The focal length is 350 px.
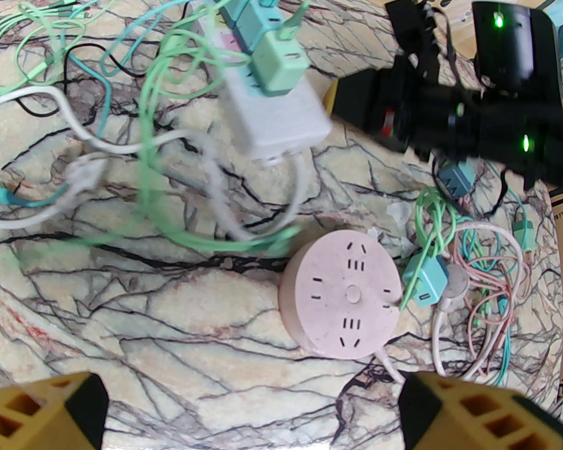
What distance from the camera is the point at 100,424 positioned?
0.08 metres

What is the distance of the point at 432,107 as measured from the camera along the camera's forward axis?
0.747 ft

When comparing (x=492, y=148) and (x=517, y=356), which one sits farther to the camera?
(x=517, y=356)

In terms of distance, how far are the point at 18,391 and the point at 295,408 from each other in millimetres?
220

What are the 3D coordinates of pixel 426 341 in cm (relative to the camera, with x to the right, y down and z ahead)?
(14.9, 11.6, 30.8)

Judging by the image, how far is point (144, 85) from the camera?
0.834ft

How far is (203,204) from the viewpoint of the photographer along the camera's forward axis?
25.5 centimetres

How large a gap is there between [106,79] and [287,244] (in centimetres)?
21.3

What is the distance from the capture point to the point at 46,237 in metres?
0.20

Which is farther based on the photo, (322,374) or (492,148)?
(322,374)

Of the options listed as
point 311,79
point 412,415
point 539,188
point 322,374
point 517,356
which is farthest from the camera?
point 539,188

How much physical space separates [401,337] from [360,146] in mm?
192

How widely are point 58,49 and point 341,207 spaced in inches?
12.18

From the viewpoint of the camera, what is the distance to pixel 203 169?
0.26 m

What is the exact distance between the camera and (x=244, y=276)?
0.25 meters

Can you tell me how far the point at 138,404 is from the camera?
0.20 metres

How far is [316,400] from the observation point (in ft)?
0.81

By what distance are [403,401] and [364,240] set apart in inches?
7.28

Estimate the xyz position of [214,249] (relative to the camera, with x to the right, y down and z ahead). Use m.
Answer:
(-0.049, 0.018, 0.249)

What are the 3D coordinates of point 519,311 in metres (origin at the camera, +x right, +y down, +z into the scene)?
(0.358, 0.125, 0.397)

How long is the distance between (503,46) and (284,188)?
216 millimetres

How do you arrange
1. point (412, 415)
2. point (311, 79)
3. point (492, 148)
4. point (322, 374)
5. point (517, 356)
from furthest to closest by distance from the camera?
point (517, 356), point (311, 79), point (322, 374), point (492, 148), point (412, 415)

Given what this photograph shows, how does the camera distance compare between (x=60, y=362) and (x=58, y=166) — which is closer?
(x=60, y=362)
